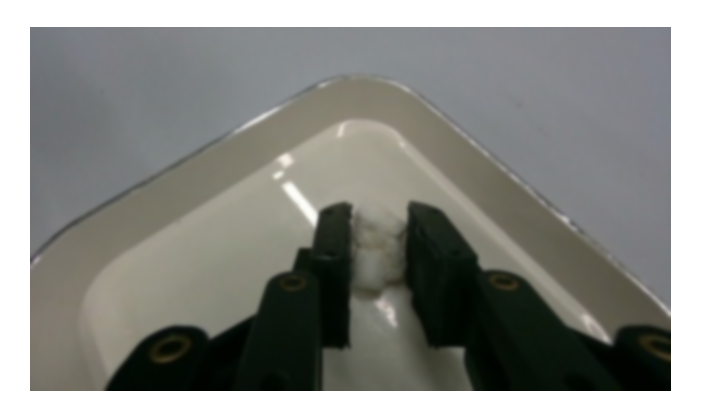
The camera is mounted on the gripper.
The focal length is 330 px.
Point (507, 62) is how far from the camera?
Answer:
By my estimate, point (507, 62) is 157 mm from the camera.
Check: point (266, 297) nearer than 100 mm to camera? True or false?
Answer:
true
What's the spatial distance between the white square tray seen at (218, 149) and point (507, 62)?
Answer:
The straight-line distance between the white square tray seen at (218, 149) and point (507, 62) is 137 mm.
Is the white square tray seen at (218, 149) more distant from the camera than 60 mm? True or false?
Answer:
true
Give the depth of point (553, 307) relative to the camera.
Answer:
In this image, the depth of point (553, 307) is roughly 103 mm.
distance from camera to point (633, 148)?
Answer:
By my estimate, point (633, 148) is 132 mm from the camera.
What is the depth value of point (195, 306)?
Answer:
From where the picture was taken, point (195, 306) is about 108 mm away.
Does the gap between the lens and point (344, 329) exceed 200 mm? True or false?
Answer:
false
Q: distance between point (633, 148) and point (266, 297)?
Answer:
Point (633, 148) and point (266, 297) sit about 153 mm from each other.
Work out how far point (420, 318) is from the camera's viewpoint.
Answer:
Point (420, 318) appears at a camera distance of 95 mm.
